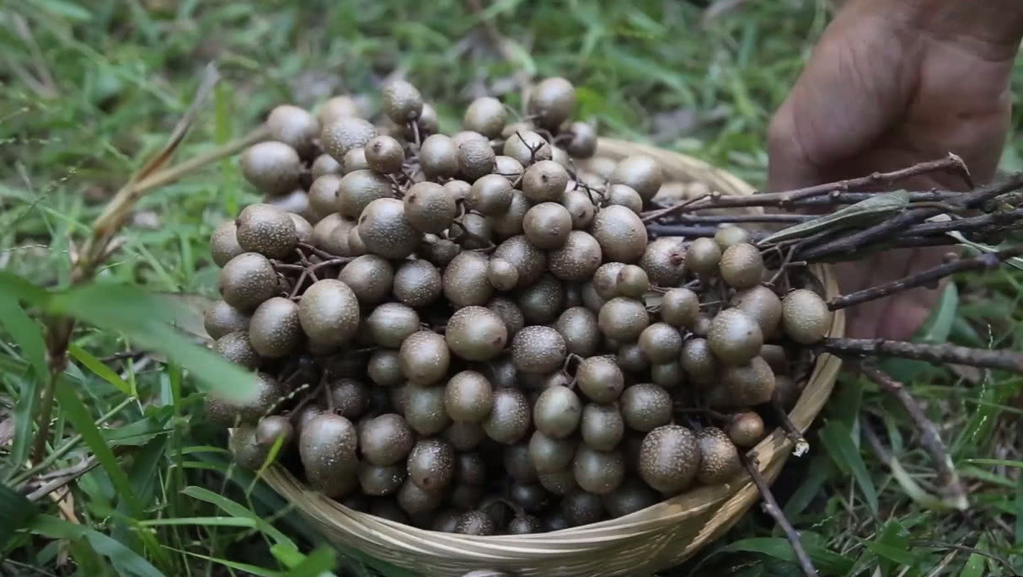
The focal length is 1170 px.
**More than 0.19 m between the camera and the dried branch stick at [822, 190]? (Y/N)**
Y.

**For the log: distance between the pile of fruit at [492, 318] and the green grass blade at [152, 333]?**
0.14 m.

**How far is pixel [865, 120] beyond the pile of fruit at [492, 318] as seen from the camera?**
0.10 m.

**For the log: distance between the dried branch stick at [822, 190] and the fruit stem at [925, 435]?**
0.14 m.

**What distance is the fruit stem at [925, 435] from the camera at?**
0.36 m.

